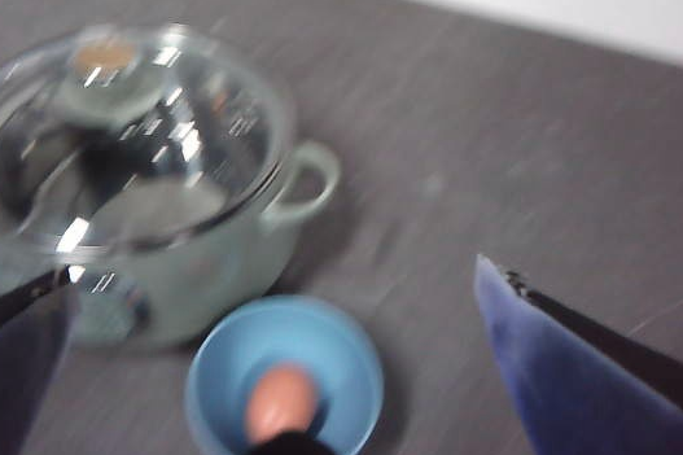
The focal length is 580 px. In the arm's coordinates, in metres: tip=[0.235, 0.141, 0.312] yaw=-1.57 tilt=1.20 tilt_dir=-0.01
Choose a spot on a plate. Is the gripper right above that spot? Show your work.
Plate: pixel (228, 367)
Spot straight below the gripper: (273, 433)
Gap right in the picture: about -0.028 m
Gap up in the picture: about 0.125 m
Picture right, in the arm's axes = (cos(yaw), sin(yaw)) = (cos(-1.57), sin(-1.57)) = (0.001, -1.000)
Picture up, in the arm's axes = (-sin(yaw), cos(yaw)) = (1.000, 0.001)
Move = gap right * picture right + gap up * picture up = -0.028 * (0.001, -1.000) + 0.125 * (1.000, 0.001) = (0.125, 0.028) m
Goal = tip + move = (0.235, 0.141) + (0.125, 0.028) = (0.360, 0.169) m
Length of the move = sqrt(0.125^2 + 0.028^2) = 0.128 m
Lined up (within 0.02 m)? 0.128 >= 0.02, so no
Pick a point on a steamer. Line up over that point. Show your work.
Steamer: pixel (136, 197)
Spot straight below the gripper: (273, 433)
Gap right in the picture: about -0.123 m
Gap up in the picture: about 0.288 m
Picture right, in the arm's axes = (cos(yaw), sin(yaw)) = (cos(-1.57), sin(-1.57)) = (0.001, -1.000)
Picture up, in the arm's axes = (-sin(yaw), cos(yaw)) = (1.000, 0.001)
Move = gap right * picture right + gap up * picture up = -0.123 * (0.001, -1.000) + 0.288 * (1.000, 0.001) = (0.288, 0.123) m
Goal = tip + move = (0.235, 0.141) + (0.288, 0.123) = (0.523, 0.264) m
Length of the move = sqrt(0.288^2 + 0.123^2) = 0.313 m
Lined up before moving (within 0.02 m)? 0.313 >= 0.02, so no
